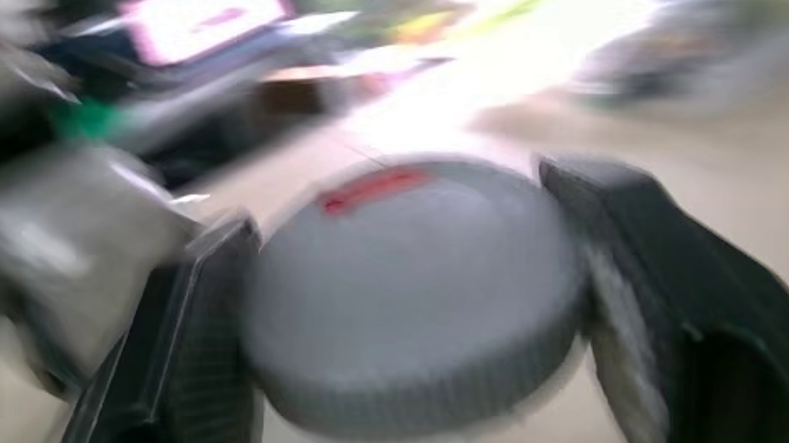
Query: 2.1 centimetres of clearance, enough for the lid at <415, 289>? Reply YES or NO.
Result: NO
